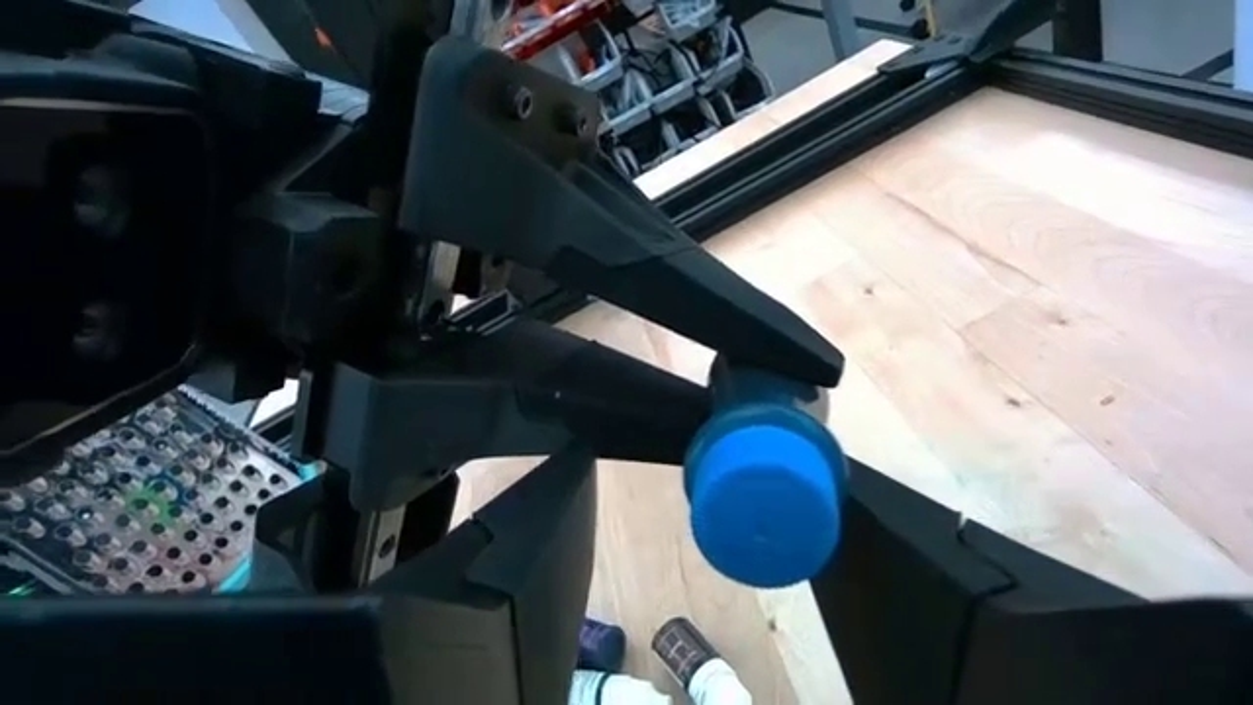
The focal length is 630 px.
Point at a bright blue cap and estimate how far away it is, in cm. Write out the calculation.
Position in the image: (764, 472)
Opposite edges: (759, 425), (769, 587)
Apparent size = √((769 − 759)² + (587 − 425)²) = 162 px
Real size ≈ 1.8 cm
Distance from the camera = focal length × real size / apparent size = 630 × 1.8 / 162 = 7.0 cm
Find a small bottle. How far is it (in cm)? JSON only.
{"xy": [707, 676], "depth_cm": 22.4}
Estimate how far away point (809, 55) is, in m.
2.70
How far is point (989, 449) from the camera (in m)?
0.26
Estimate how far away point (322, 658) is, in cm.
3.6
